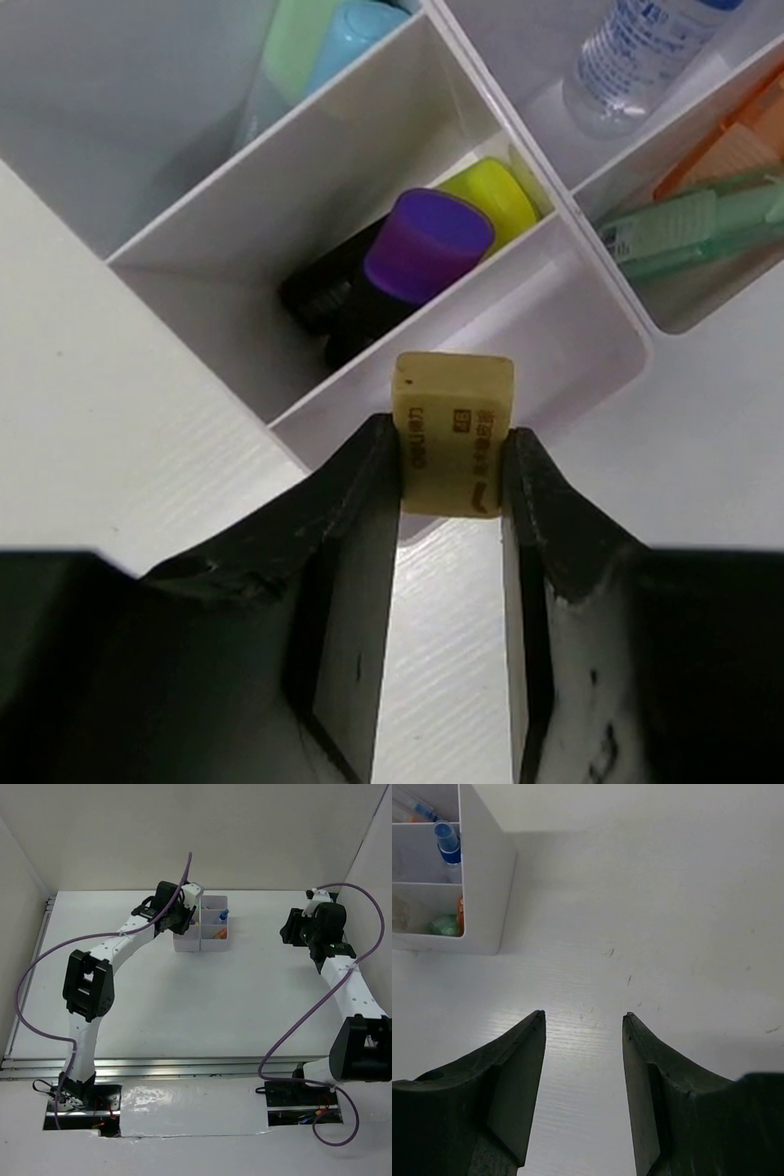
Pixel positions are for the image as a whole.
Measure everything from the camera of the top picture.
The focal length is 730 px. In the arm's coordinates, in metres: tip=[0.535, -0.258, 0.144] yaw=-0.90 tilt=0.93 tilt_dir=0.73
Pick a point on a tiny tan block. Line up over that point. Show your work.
Tiny tan block: pixel (453, 415)
Spot straight below the gripper: (451, 438)
Gap right in the picture ≈ 0.003 m
Gap up in the picture ≈ 0.005 m
Picture right, in the arm's axes = (cos(yaw), sin(yaw)) = (cos(-0.90), sin(-0.90)) = (0.622, -0.783)
Picture up, in the arm's axes = (-sin(yaw), cos(yaw)) = (0.783, 0.622)
Move = gap right * picture right + gap up * picture up = 0.003 * (0.622, -0.783) + 0.005 * (0.783, 0.622) = (0.006, 0.001) m
Target = tip + move = (0.535, -0.258) + (0.006, 0.001) = (0.541, -0.257) m
Length of the move = sqrt(0.006^2 + 0.001^2) = 0.006 m
Lined up already (within 0.02 m)? 0.006 < 0.02, so yes
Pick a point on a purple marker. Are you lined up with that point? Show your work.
Purple marker: pixel (429, 244)
Spot straight below the gripper: (451, 438)
Gap right in the picture ≈ -0.008 m
Gap up in the picture ≈ 0.045 m
Picture right, in the arm's axes = (cos(yaw), sin(yaw)) = (cos(-0.90), sin(-0.90)) = (0.622, -0.783)
Picture up, in the arm's axes = (-sin(yaw), cos(yaw)) = (0.783, 0.622)
Move = gap right * picture right + gap up * picture up = -0.008 * (0.622, -0.783) + 0.045 * (0.783, 0.622) = (0.030, 0.034) m
Target = tip + move = (0.535, -0.258) + (0.030, 0.034) = (0.565, -0.224) m
Length of the move = sqrt(0.030^2 + 0.034^2) = 0.045 m
Lined up (within 0.02 m)? 0.045 >= 0.02, so no
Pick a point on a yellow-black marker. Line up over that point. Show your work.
Yellow-black marker: pixel (490, 190)
Spot straight below the gripper: (451, 438)
Gap right in the picture ≈ 0.006 m
Gap up in the picture ≈ 0.062 m
Picture right, in the arm's axes = (cos(yaw), sin(yaw)) = (cos(-0.90), sin(-0.90)) = (0.622, -0.783)
Picture up, in the arm's axes = (-sin(yaw), cos(yaw)) = (0.783, 0.622)
Move = gap right * picture right + gap up * picture up = 0.006 * (0.622, -0.783) + 0.062 * (0.783, 0.622) = (0.052, 0.034) m
Target = tip + move = (0.535, -0.258) + (0.052, 0.034) = (0.587, -0.224) m
Length of the move = sqrt(0.052^2 + 0.034^2) = 0.062 m
Lined up already (within 0.02 m)? 0.062 >= 0.02, so no
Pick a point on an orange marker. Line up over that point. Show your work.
Orange marker: pixel (779, 99)
Spot straight below the gripper: (451, 438)
Gap right in the picture ≈ 0.087 m
Gap up in the picture ≈ 0.093 m
Picture right, in the arm's axes = (cos(yaw), sin(yaw)) = (cos(-0.90), sin(-0.90)) = (0.622, -0.783)
Picture up, in the arm's axes = (-sin(yaw), cos(yaw)) = (0.783, 0.622)
Move = gap right * picture right + gap up * picture up = 0.087 * (0.622, -0.783) + 0.093 * (0.783, 0.622) = (0.127, -0.010) m
Target = tip + move = (0.535, -0.258) + (0.127, -0.010) = (0.662, -0.268) m
Length of the move = sqrt(0.127^2 + (-0.010)^2) = 0.127 m
Lined up already (within 0.02 m)? 0.127 >= 0.02, so no
